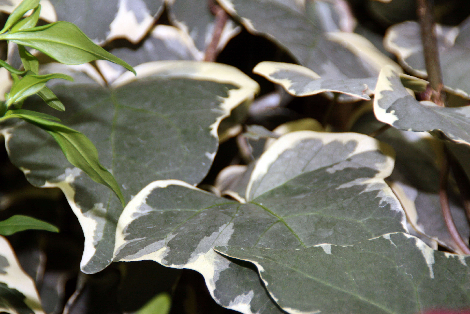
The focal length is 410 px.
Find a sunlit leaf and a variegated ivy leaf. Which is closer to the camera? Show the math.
Sunlit leaf: pixel (27, 20), depth: about 13.2 cm
Variegated ivy leaf: pixel (313, 81), depth: about 17.0 cm
Depths: 13.2 < 17.0
Closer: sunlit leaf
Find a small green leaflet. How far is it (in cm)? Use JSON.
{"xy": [31, 86], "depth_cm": 12.9}
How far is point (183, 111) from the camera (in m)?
0.18
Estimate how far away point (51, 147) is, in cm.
17.5
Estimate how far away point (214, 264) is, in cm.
15.0
